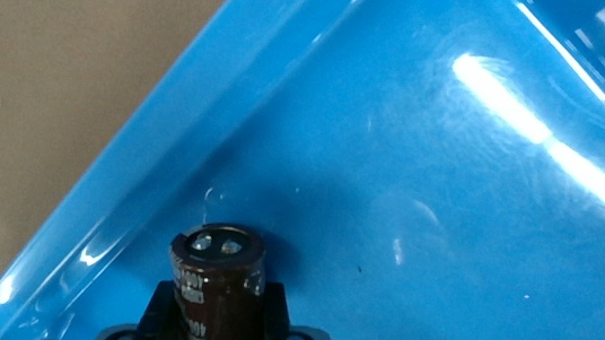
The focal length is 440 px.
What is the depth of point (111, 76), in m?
0.143
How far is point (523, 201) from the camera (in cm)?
13.0
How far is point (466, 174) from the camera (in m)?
0.131
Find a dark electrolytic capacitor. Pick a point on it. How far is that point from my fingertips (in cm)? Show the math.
Where the fingertips would meet: at (220, 322), depth ≈ 16.4 cm
Dark electrolytic capacitor: at (217, 259), depth ≈ 13.1 cm
Forward = object depth - fingertip depth = 13.1 - 16.4 = -3.3 cm
Right of the fingertips ≈ 0.1 cm
Down from the fingertips ≈ -3.2 cm
Total distance = √(forward² + right² + down²) = √((-3.3)² + 0.1² + (-3.2)²) = 4.6 cm
